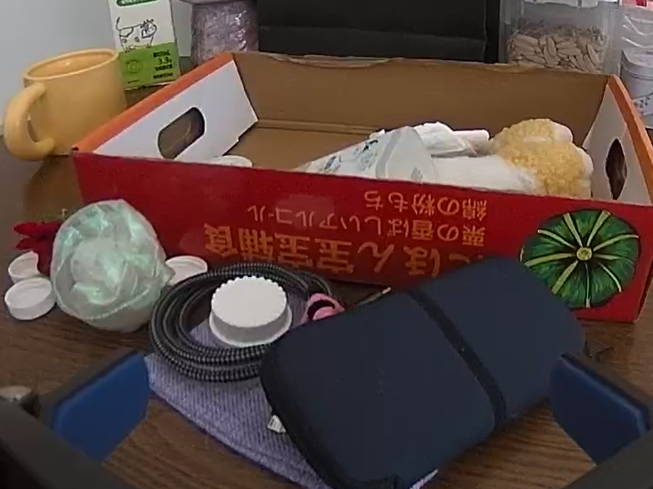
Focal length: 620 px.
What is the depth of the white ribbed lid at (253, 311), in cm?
29.5
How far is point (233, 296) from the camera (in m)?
0.298
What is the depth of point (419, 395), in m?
0.215
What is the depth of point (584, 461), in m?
0.224
